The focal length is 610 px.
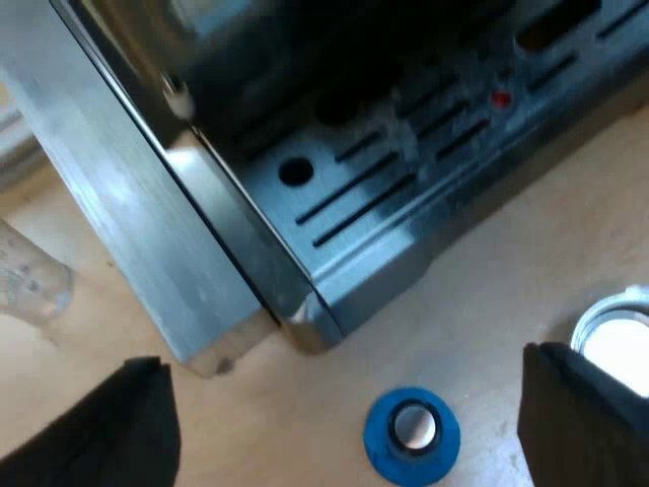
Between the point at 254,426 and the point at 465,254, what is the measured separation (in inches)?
6.22

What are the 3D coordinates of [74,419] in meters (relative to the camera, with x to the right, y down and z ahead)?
(-0.038, 0.023, 0.090)

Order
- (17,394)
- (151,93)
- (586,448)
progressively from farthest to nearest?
(17,394) > (151,93) > (586,448)

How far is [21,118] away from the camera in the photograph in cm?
38.4

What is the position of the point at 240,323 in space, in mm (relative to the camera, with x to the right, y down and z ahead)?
(-47, 33, 315)

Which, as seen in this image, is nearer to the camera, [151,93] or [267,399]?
[151,93]

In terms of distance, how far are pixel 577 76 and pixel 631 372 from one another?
0.156 m

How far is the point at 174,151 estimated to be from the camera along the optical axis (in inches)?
13.46

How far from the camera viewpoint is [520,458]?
1.079 feet

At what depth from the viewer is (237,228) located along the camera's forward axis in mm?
325

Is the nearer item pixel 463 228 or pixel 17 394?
pixel 463 228

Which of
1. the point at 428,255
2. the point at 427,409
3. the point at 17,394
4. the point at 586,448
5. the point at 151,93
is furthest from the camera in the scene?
the point at 17,394

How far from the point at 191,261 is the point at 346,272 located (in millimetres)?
83

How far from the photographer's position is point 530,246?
0.362 metres

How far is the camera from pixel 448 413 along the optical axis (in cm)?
33.2

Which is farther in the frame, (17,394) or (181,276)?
(17,394)

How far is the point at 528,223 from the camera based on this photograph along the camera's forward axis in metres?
0.366

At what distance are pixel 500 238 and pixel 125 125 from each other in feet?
0.744

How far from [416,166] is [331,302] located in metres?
0.084

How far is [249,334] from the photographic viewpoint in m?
0.336

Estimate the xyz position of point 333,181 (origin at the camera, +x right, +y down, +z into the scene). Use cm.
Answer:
(0.0, -4.1, 32.4)

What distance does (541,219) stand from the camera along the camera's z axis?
1.201 ft

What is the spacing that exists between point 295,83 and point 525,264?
16.8cm
